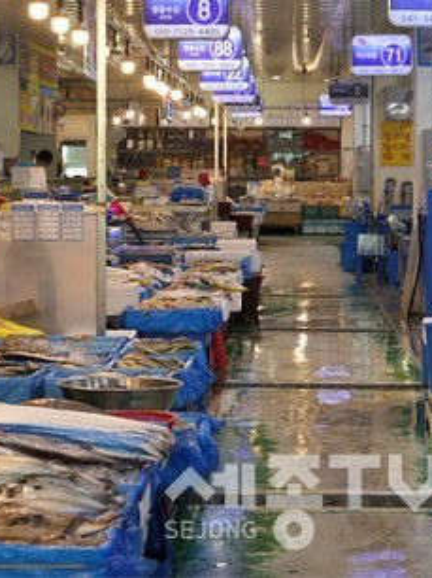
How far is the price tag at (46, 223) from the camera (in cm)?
889.8
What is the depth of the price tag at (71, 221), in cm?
884.4
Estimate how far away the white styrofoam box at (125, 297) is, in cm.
987.5
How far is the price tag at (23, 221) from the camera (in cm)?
893.8
